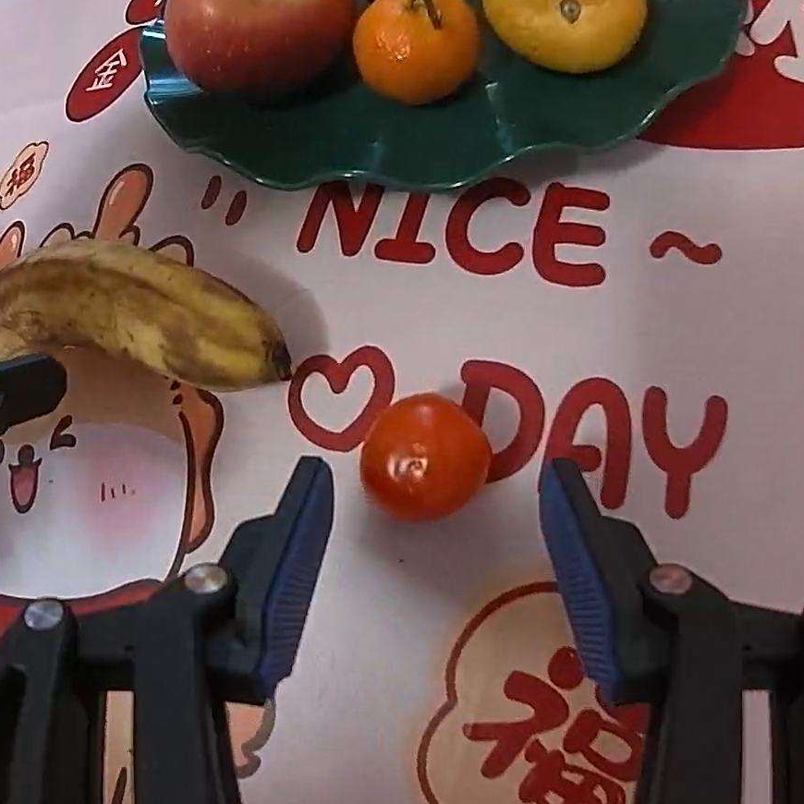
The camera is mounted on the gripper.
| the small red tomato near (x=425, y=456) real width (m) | 0.028 |
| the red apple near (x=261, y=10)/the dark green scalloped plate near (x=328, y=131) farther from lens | dark green scalloped plate |
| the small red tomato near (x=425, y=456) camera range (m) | 0.118 |
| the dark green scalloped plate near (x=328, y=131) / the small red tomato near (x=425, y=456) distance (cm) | 10.8 |
